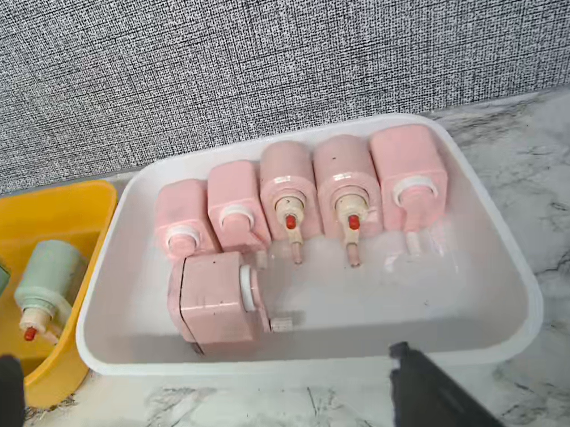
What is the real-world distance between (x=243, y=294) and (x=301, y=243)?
0.346 feet

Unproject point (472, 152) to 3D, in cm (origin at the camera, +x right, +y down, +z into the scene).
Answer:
(20.6, -6.9, 48.4)

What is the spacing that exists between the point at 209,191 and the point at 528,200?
0.31 m

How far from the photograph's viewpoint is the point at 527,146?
1.558 ft

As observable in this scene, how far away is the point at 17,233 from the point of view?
50.0 centimetres

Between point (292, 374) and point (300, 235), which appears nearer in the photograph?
point (292, 374)

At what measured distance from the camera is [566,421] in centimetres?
31.4

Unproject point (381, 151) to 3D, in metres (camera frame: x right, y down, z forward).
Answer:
(0.088, -0.057, 0.384)

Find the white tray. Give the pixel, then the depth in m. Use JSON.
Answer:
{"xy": [500, 246], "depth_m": 0.322}

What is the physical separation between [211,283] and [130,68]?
13.91 inches

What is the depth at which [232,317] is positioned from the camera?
31.6 cm

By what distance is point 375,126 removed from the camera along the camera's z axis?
42.2 centimetres

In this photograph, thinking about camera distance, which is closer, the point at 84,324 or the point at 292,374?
the point at 292,374

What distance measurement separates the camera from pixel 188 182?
0.41 meters

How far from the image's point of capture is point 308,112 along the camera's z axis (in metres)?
0.56

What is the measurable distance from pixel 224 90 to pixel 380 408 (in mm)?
401

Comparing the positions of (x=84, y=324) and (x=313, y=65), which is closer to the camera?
(x=84, y=324)

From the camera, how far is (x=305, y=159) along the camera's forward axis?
0.40m
